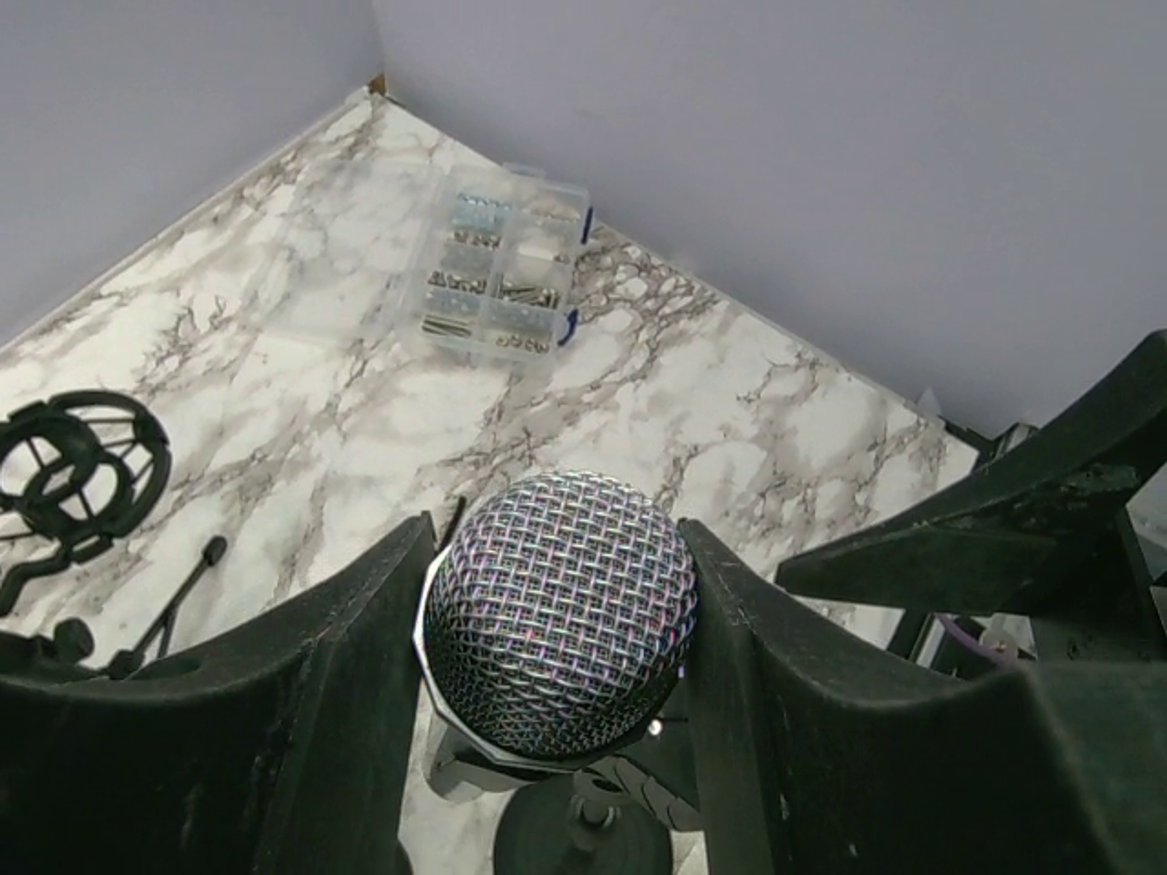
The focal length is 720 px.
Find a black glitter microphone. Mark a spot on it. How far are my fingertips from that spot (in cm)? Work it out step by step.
Where the fingertips would meet: at (557, 536), depth ≈ 14.9 cm
Black glitter microphone: at (557, 615), depth ≈ 11.8 cm
Ahead = object depth − fingertip depth = 11.8 − 14.9 = -3.1 cm
Right of the fingertips ≈ 0.1 cm
Down from the fingertips ≈ 0.9 cm
Distance = √(ahead² + right² + down²) = √((-3.1)² + 0.1² + 0.9²) = 3.2 cm
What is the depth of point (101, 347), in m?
0.588
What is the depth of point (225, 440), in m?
0.560
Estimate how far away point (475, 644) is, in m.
0.118
